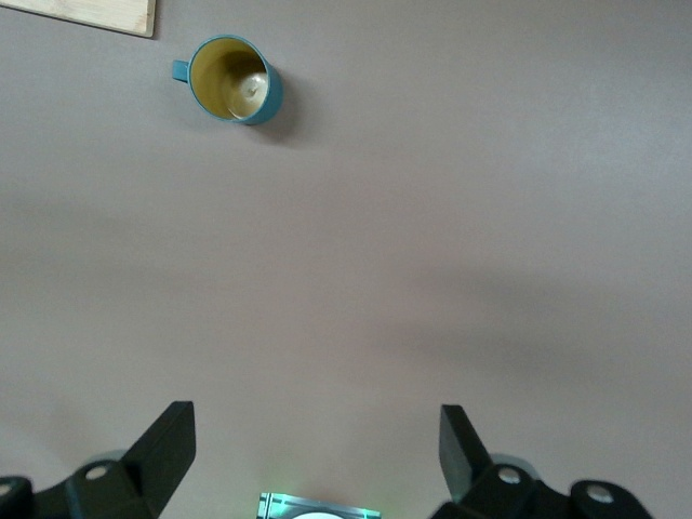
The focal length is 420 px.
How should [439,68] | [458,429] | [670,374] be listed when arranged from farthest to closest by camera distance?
1. [670,374]
2. [439,68]
3. [458,429]

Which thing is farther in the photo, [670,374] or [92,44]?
[670,374]

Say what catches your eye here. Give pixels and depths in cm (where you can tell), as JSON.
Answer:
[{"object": "cutting board", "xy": [93, 15]}, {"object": "cup", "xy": [233, 80], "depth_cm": 50.6}]

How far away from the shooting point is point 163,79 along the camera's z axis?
0.51m

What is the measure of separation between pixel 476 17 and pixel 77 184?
538 millimetres

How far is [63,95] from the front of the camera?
515 mm

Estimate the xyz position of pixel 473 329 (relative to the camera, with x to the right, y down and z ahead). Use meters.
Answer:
(0.172, 0.094, 0.578)

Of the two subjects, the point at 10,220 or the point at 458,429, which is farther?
the point at 10,220

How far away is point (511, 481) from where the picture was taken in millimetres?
101

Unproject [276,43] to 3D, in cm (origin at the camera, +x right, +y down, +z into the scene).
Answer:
(-8.6, -25.8, 49.4)

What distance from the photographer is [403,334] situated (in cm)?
58.4

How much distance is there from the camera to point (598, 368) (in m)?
0.59

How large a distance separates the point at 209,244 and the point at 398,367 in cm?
31.2

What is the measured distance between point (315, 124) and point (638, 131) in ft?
1.30

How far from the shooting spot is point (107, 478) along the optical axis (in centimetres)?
10.4

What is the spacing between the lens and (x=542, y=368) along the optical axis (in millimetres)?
590

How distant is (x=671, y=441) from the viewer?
61.3cm

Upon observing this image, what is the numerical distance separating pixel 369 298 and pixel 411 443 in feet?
0.79
